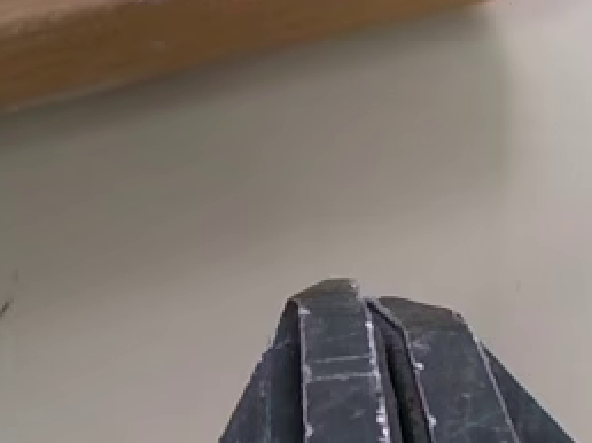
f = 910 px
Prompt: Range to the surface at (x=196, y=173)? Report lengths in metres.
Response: roughly 0.15 metres

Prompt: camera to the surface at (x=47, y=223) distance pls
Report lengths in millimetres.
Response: roughly 145 millimetres

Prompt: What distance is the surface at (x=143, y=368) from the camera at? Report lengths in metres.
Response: roughly 0.14 metres

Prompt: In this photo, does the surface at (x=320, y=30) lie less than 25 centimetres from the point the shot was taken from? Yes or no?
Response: yes

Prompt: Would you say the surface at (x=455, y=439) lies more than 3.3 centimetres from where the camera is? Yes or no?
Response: yes

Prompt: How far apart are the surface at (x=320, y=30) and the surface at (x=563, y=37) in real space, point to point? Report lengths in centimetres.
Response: roughly 5 centimetres

